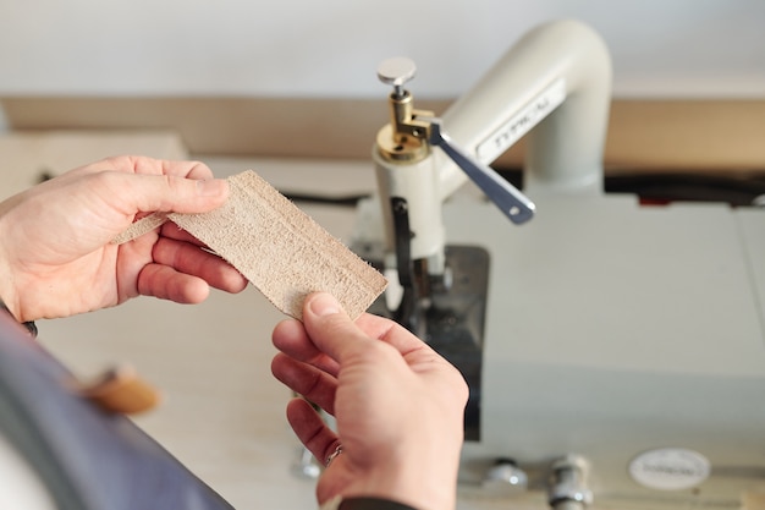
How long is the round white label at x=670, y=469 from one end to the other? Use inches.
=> 2.0 inches.
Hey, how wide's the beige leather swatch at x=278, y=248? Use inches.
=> 2.0 inches.
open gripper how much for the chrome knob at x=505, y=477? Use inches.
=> 1.1 inches.
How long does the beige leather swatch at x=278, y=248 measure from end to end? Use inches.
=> 5.4 inches.
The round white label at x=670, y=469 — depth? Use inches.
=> 30.7 inches.
